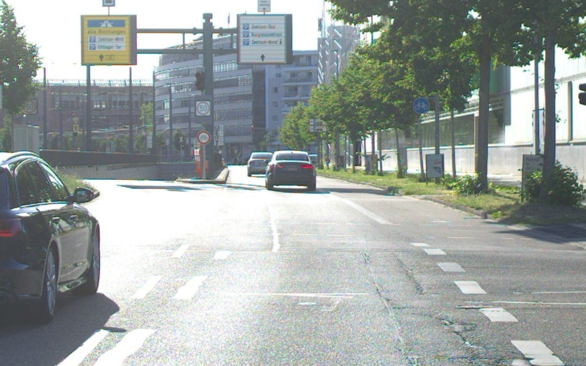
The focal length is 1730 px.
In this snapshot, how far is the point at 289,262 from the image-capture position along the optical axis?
22.2 metres

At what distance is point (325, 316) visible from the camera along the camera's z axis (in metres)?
15.4

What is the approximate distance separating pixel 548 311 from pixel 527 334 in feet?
7.06

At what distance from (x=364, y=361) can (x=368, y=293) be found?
5.71 m

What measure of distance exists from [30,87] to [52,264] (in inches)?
2180

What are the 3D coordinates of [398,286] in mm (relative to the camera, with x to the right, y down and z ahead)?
(1151, 1124, 18976)

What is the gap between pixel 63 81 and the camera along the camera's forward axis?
64.4m

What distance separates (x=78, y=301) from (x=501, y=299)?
4.19 metres

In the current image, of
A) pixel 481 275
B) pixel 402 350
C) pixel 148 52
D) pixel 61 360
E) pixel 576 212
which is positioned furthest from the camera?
pixel 148 52

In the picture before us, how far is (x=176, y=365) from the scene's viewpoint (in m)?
11.9

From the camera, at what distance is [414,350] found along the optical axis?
12902mm

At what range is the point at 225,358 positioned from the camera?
1223 centimetres

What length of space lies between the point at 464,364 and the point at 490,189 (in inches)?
1392

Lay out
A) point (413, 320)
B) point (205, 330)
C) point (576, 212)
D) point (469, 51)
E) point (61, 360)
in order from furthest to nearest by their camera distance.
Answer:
1. point (469, 51)
2. point (576, 212)
3. point (413, 320)
4. point (205, 330)
5. point (61, 360)

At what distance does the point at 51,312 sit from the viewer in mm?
13938

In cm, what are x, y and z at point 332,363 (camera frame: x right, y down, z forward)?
(28, 124, 1201)

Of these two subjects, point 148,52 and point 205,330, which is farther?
point 148,52

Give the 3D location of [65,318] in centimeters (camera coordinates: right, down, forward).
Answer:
(-196, 117, 1503)

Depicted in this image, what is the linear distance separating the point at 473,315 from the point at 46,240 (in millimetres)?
4352

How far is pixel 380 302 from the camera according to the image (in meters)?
16.9

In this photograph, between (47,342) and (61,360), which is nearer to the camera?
(61,360)

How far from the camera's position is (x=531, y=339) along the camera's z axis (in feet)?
44.5

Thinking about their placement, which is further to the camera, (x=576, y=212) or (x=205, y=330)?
(x=576, y=212)
